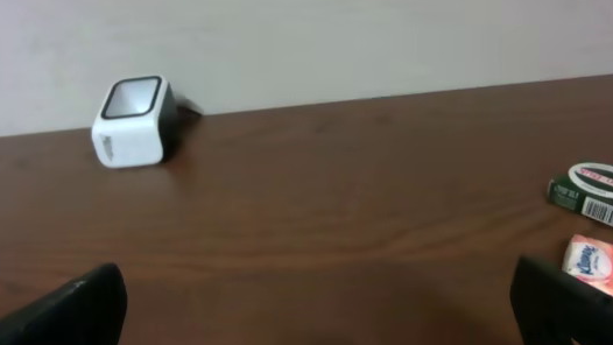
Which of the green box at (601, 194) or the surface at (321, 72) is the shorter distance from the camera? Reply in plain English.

It's the green box at (601, 194).

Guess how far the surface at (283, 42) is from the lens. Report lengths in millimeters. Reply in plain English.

About 551 mm.

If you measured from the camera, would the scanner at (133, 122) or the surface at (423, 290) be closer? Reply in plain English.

The surface at (423, 290) is closest.

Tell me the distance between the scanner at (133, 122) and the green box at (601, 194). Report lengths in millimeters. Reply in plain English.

approx 495 mm

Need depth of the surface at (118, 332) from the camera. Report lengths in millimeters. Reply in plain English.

Roughly 93 mm.

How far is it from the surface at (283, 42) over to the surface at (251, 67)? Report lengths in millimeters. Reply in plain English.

roughly 62 mm

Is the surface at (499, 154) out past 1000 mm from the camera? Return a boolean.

False

